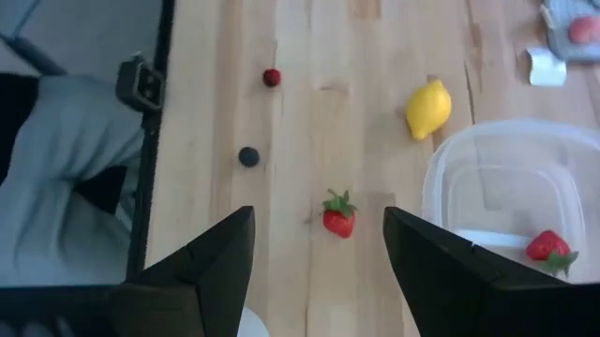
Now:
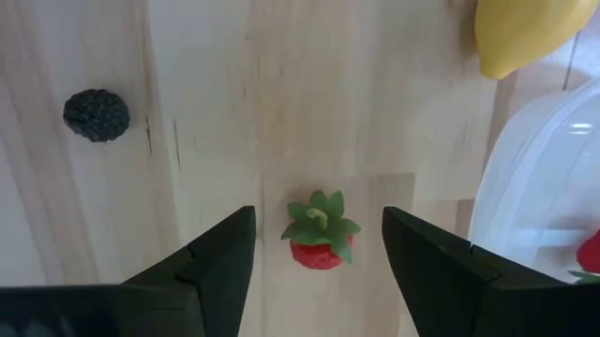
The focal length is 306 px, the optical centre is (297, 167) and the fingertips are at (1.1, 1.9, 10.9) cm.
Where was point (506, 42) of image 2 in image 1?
[417, 120]
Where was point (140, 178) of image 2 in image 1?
[257, 186]
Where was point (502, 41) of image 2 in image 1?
[418, 120]
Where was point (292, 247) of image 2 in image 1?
[324, 220]
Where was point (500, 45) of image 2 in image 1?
[418, 121]
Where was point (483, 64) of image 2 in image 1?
[413, 131]
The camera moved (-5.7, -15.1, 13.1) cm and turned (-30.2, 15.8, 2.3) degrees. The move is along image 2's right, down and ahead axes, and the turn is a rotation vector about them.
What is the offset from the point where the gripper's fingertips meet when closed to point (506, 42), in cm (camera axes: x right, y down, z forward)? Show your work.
Same point in image 1: (417, 120)
Lens distortion: small
Corrected for the turn = (417, 120) rotated by (30.2, -15.8, -2.3) degrees = (338, -73)
Parallax in x = 338 - 506 = -168 px
Pixels from centre = 338 - 297 = 41 px
Depth = (focal length * move right - pixels from centre * move ahead) / parallax = (306 * (-5.7) - 41 * 13.1) / (-168) = (-1744.2 - 537.1) / (-168) = -2281.3 / (-168) = 13.6 cm
Right of the camera ≈ 9.5 cm
Down from the camera ≈ -5.6 cm
Offset = (right, down, depth) - fingertips = (9.5, -5.6, 13.6) - (1.1, 1.9, 10.9) = (8.4, -7.5, 2.7) cm
Would closing now pinch that exact spot? no
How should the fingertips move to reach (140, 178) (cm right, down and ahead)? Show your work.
Same point in image 1: (257, 186)
Lens distortion: small
Corrected for the turn = (257, 186) rotated by (30.2, -15.8, -2.3) degrees = (150, 10)
Parallax in y = 10 - 178 = -168 px
Pixels from centre = 10 - 167 = -157 px
Depth = (focal length * move down - pixels from centre * move ahead) / parallax = (306 * (-15.1) - (-157) * 13.1) / (-168) = (-4620.6 - (-2056.7)) / (-168) = -2563.9 / (-168) = 15.3 cm
Right of the camera = (x - centre x) * depth / focal length = (140 - 297) * 15.3 / 306 = -7.8 cm
Down from the camera = (y - centre y) * depth / focal length = (178 - 167) * 15.3 / 306 = 0.6 cm
Offset = (right, down, depth) - fingertips = (-7.8, 0.6, 15.3) - (1.1, 1.9, 10.9) = (-8.9, -1.3, 4.4) cm
Would closing now pinch that exact spot? no
